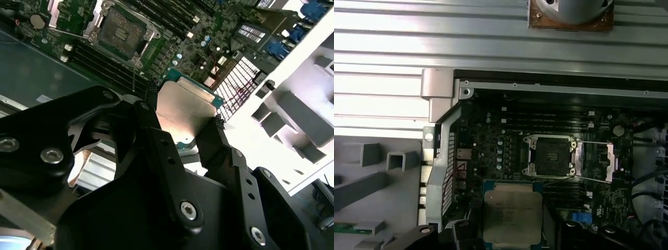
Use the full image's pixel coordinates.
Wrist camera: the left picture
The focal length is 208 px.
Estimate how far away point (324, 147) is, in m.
0.264
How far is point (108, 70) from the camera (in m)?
0.342
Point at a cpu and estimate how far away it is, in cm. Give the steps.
Position in the image: (185, 110)
Edge pixels: (161, 86), (204, 126)
Apparent size = √((204 − 161)² + (126 − 86)²) = 59 px
True size ≈ 4.2 cm
Distance = focal length × true size ÷ apparent size = 208 × 4.2 ÷ 59 = 14.8 cm
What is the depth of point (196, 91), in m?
0.137
